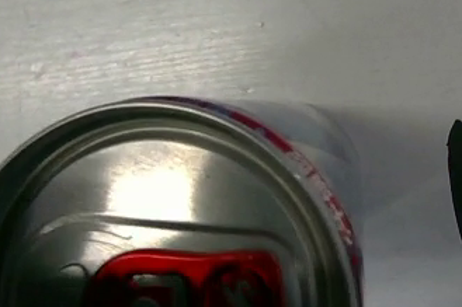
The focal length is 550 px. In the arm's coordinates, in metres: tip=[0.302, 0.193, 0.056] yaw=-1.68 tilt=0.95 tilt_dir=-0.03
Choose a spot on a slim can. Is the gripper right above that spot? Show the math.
Slim can: at (160, 253)
Going straight down, the gripper lands at: (288, 139)
Error right in the picture: about 0.000 m
Error up in the picture: about -0.009 m
Picture right, in the arm's axes = (cos(yaw), sin(yaw)) = (cos(-1.68), sin(-1.68)) = (-0.109, -0.994)
Picture up, in the arm's axes = (-sin(yaw), cos(yaw)) = (0.994, -0.109)
Move = error right * picture right + error up * picture up = 0.000 * (-0.109, -0.994) + (-0.009) * (0.994, -0.109) = (-0.009, 0.001) m
Target = tip + move = (0.302, 0.193) + (-0.009, 0.001) = (0.293, 0.194) m
Length of the move = sqrt((-0.009)^2 + 0.001^2) = 0.009 m
Lined up (within 0.02 m)? 0.009 < 0.02, so yes
